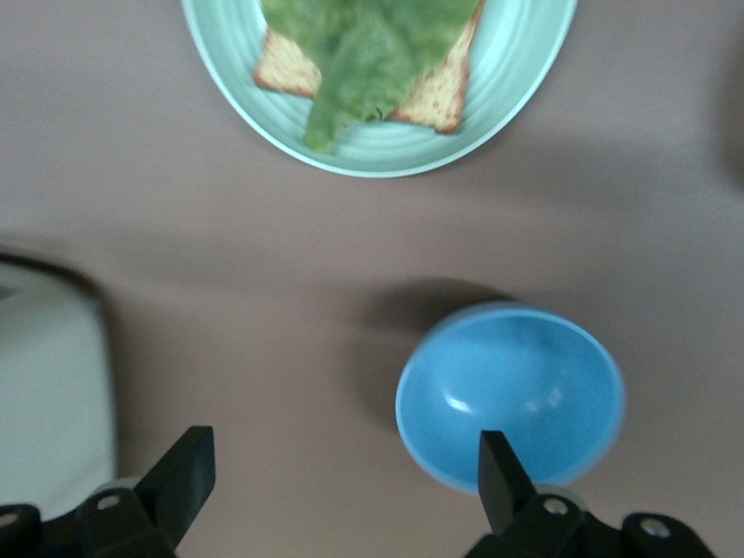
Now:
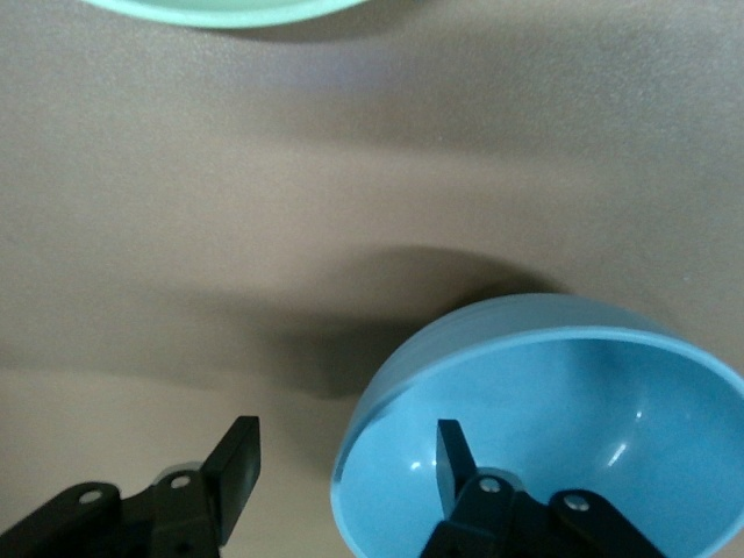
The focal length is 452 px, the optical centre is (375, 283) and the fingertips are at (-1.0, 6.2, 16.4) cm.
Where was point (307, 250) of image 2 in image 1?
[386, 278]
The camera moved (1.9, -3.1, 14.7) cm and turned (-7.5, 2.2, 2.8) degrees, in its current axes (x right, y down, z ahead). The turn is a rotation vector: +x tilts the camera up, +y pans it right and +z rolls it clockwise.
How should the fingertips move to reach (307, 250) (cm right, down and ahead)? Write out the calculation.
In image 1: (386, 278)
Lens distortion: small
With the camera's turn undone = (386, 278) rotated by (7.5, -2.2, -2.8) degrees = (367, 218)
Disparity in x = 367 - 307 = 60 px
Pixels from centre = 367 - 375 = -8 px
Depth = (focal length * move right - pixels from centre * move ahead) / disparity = (452 * 1.9 - (-8) * 14.7) / 60 = (858.8 - (-117.6)) / 60 = 976.4 / 60 = 16.3 cm
Right of the camera = (x - centre x) * depth / focal length = (307 - 375) * 16.3 / 452 = -2.5 cm
Down from the camera = (y - centre y) * depth / focal length = (250 - 283) * 16.3 / 452 = -1.2 cm
From the fingertips = (right, down, depth) - fingertips = (-2.5, -1.2, 16.3) - (-1.0, 6.2, 16.4) = (-1.5, -7.4, -0.1) cm
Between the fingers? no
